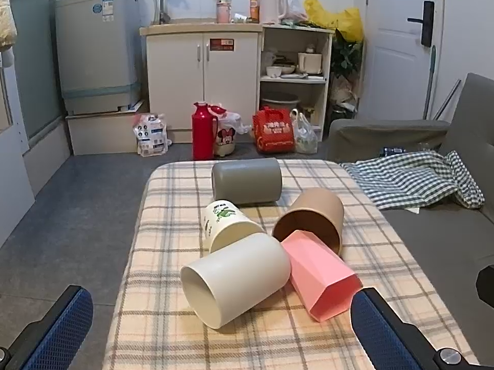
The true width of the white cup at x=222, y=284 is 7 cm.
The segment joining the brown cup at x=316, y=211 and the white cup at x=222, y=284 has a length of 14 cm.
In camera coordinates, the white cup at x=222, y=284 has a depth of 28 cm.
